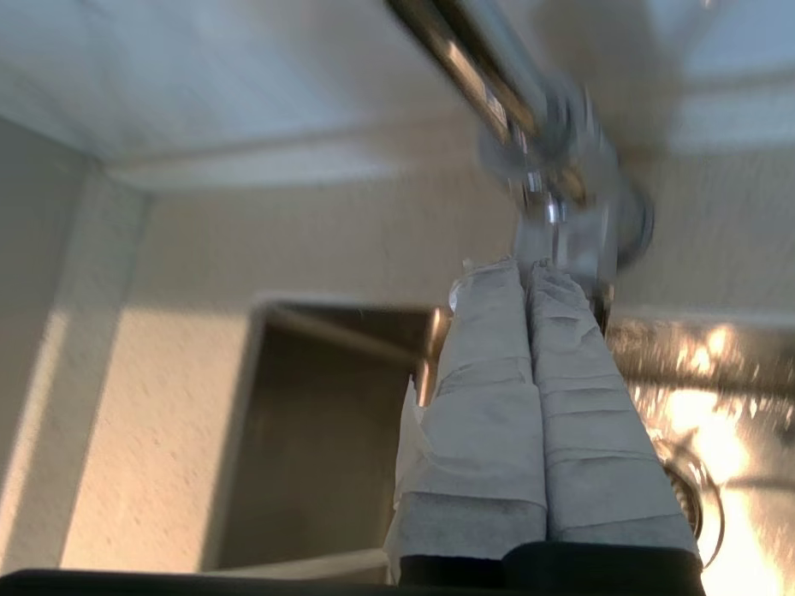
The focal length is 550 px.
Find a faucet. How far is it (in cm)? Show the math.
Pixel: (546, 148)
Endpoints: (483, 164), (589, 101)
Apparent size = sqrt((589 - 483)**2 + (164 - 101)**2) = 123 px
Real size ~ 4.5 cm
Depth = focal length * real size / apparent size = 550 * 4.5 / 123 = 20.1 cm
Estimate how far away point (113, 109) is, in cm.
37.0
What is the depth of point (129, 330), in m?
0.473
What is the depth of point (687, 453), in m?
0.453
